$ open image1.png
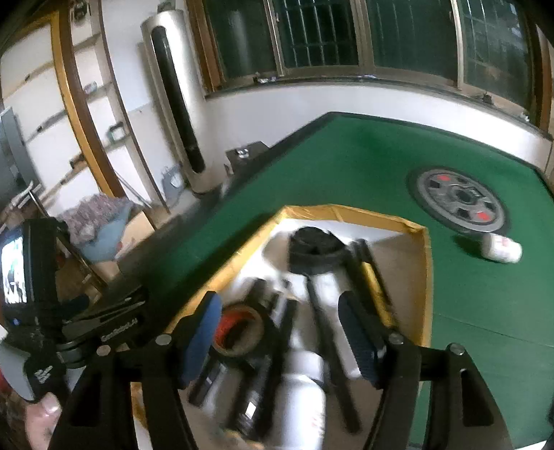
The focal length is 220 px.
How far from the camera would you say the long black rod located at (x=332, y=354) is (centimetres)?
17.1 centimeters
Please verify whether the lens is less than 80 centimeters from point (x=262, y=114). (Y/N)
N
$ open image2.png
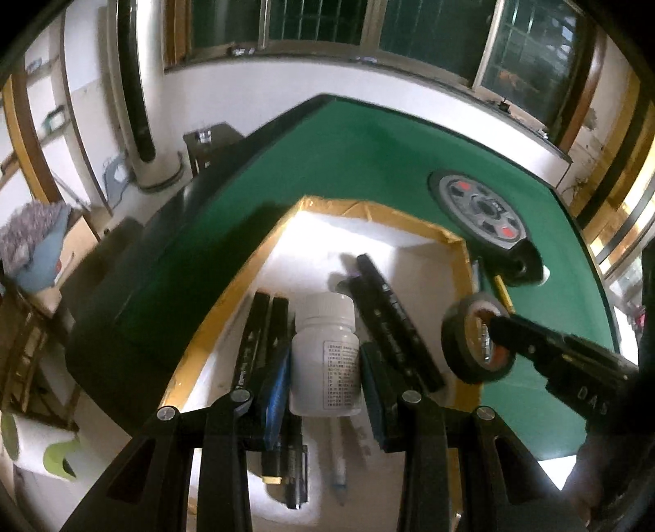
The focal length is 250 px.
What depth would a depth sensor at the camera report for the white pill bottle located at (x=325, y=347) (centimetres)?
10.8 centimeters
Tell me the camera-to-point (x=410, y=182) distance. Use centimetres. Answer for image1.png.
37.2 centimeters
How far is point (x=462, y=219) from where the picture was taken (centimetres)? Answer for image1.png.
27.5 centimeters
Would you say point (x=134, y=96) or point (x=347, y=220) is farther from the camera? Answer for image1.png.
Point (x=134, y=96)
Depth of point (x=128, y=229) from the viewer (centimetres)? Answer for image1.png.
125.9 centimeters
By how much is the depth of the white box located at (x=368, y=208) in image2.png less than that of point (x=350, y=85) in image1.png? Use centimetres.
90.8 centimeters
